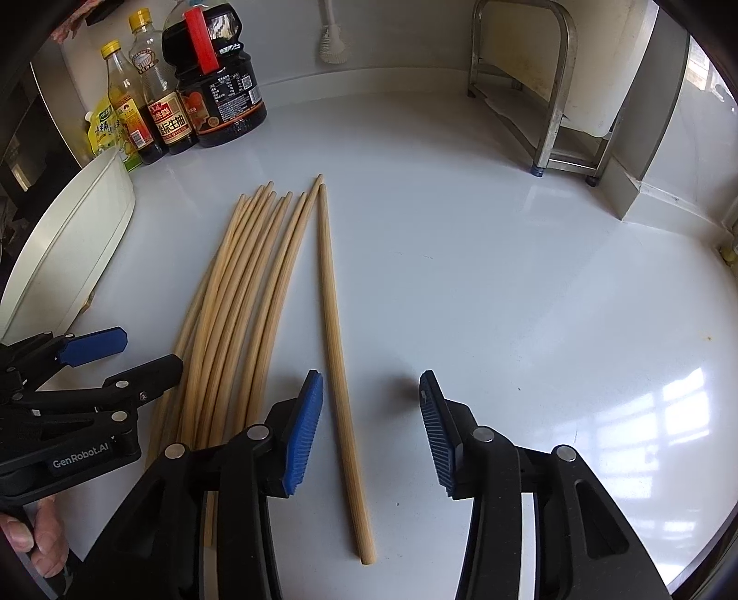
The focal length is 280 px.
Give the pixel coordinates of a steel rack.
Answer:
(553,93)

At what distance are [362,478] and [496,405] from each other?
0.070 meters

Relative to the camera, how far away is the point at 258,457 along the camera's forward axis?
70mm

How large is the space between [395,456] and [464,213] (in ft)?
0.510

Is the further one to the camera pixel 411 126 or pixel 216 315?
pixel 411 126

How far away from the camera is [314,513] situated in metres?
0.103

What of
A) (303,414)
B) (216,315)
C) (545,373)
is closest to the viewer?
(303,414)

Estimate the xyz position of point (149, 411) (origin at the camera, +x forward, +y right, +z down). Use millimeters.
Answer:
(127, -136, 60)

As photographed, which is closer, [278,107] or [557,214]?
[557,214]

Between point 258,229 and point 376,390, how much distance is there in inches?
5.27

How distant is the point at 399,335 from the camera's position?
0.140m

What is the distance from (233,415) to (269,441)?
66mm

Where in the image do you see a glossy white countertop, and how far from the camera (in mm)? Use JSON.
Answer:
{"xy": [507, 286], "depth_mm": 148}

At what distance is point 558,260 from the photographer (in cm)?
15.5

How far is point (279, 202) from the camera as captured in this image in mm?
193

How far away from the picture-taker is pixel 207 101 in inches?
8.52

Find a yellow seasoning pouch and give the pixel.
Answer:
[104, 131]

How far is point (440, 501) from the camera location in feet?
0.335

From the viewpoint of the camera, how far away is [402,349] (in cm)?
13.7

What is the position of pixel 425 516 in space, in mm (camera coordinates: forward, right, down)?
(100, 24, 88)
